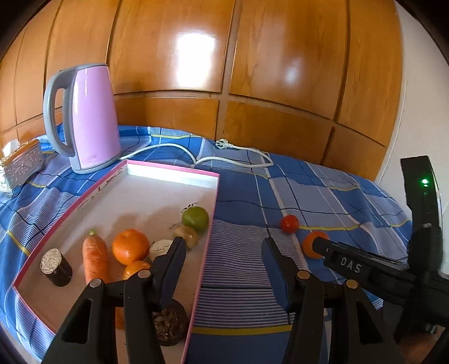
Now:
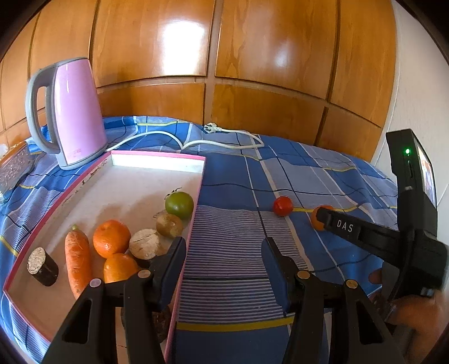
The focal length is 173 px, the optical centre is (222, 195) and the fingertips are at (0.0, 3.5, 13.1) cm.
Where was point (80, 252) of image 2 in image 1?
[99, 257]
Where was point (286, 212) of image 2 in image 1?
[292, 229]
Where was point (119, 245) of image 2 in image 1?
[139, 253]
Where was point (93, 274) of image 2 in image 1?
[109, 278]
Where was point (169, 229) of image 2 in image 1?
[187, 241]
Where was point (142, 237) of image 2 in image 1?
[162, 247]
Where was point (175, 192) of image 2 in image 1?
[192, 207]
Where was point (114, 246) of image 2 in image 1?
[134, 253]
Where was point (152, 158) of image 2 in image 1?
[167, 171]
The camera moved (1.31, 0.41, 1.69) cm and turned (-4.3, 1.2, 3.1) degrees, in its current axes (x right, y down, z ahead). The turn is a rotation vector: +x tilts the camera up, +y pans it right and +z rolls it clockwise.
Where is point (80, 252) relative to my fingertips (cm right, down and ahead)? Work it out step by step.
Same point in image 1: (99, 257)
Lens distortion: too large to triangulate
Estimated depth ≈ 11.1 cm
Right of the camera ≈ -13.1 cm
Down from the camera ≈ 5.2 cm
Offset = (right, down, depth) - fingertips = (-13.1, 5.2, 11.1) - (0.0, 3.5, 13.1) = (-13.1, 1.7, -2.0) cm
Would the fingertips close on that exact spot? no
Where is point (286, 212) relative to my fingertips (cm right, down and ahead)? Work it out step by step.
Same point in image 1: (292, 229)
Lens distortion: small
Corrected for the turn = (292, 229) rotated by (4.3, -1.2, -3.1) degrees = (288, 212)
Shift in x = 288 - 286 = 2 px, too small to triangulate
Estimated depth ≈ 22.6 cm
Right of the camera ≈ 8.7 cm
Down from the camera ≈ 2.3 cm
Offset = (right, down, depth) - fingertips = (8.7, 2.3, 22.6) - (0.0, 3.5, 13.1) = (8.7, -1.2, 9.5) cm
Would the fingertips close on that exact spot? no
